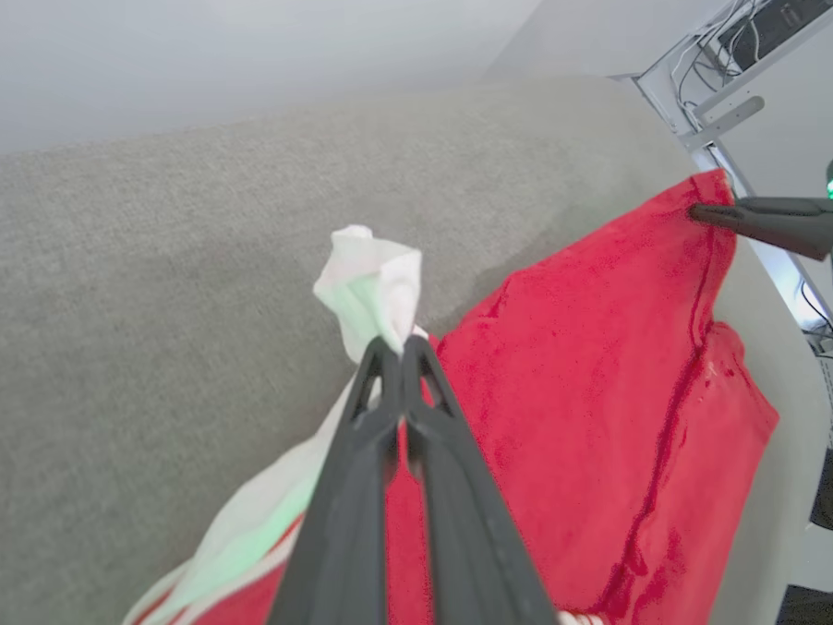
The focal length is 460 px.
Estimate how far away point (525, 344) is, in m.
0.284
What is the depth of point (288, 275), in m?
0.239
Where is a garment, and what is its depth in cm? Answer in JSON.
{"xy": [622, 418], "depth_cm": 30.1}
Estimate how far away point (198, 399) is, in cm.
19.4
